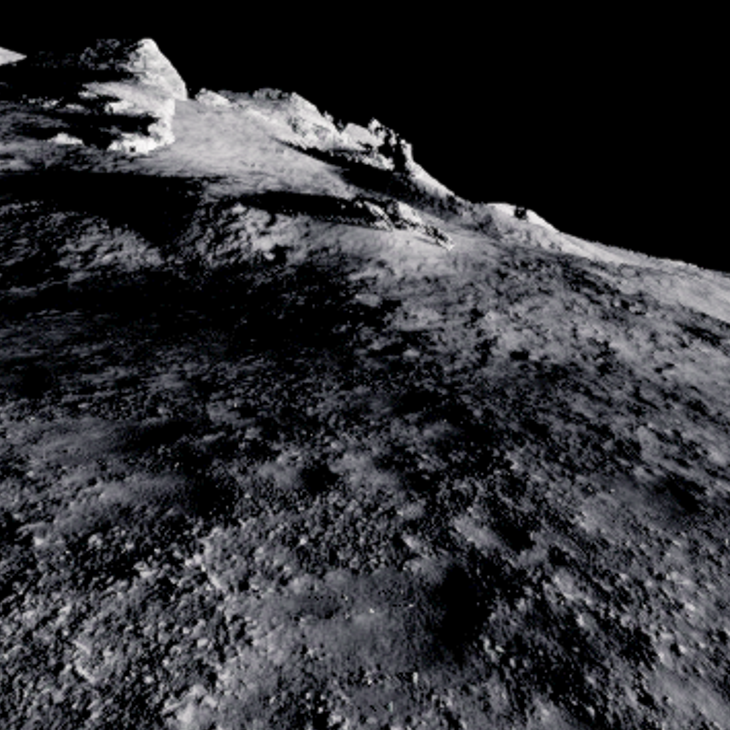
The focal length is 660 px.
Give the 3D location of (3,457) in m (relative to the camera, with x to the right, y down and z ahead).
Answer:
(-3.22, 0.81, 6.39)

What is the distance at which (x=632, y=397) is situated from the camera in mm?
12640

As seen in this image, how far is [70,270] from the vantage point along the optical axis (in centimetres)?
2139

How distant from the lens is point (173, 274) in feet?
74.6

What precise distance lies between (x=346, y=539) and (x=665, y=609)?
251 cm

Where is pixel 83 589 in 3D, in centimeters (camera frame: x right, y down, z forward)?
(-172, 138, 441)

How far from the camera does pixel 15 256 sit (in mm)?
21777

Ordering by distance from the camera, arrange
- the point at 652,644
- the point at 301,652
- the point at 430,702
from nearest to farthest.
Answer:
the point at 430,702 < the point at 301,652 < the point at 652,644

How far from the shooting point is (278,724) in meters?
3.40

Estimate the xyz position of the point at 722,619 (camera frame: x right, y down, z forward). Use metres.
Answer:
(2.70, 1.91, 4.80)

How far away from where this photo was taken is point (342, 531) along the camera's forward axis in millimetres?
5602

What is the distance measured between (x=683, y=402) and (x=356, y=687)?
11313 millimetres

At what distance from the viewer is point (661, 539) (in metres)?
6.09

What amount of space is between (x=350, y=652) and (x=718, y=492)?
568 cm

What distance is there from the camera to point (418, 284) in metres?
25.1

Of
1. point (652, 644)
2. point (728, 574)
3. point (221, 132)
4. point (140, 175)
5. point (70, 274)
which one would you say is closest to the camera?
point (652, 644)

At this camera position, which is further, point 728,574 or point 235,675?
point 728,574

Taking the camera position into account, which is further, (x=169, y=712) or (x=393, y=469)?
(x=393, y=469)

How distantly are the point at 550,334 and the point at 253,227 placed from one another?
15.0 m

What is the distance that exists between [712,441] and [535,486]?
470 cm

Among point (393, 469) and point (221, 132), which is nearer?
point (393, 469)

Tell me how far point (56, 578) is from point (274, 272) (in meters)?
20.3

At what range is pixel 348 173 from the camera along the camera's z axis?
2765 inches
